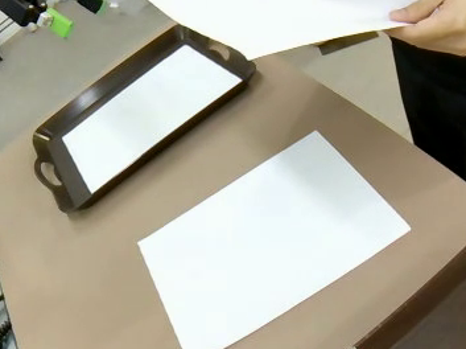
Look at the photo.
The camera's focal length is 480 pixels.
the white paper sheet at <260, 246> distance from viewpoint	58.1cm
